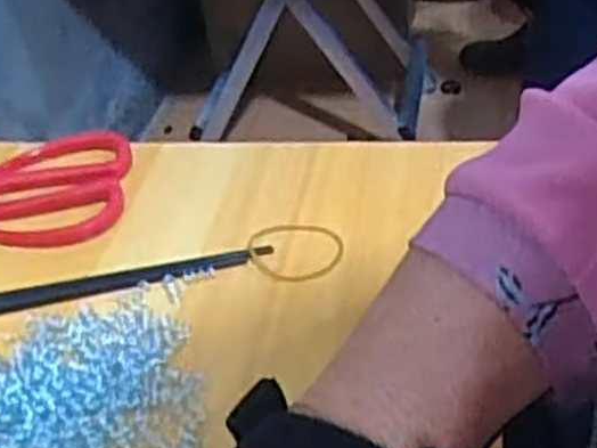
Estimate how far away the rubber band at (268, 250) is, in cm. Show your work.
Edges: (247, 249), (345, 249)
Physical size ~ 5.2 cm
Size in pixels = 345 - 247 = 98 px
Focal length ~ 900 px
Distance = focal length * physical size / size in pixels = 900 * 5.2 / 98 = 47.8 cm
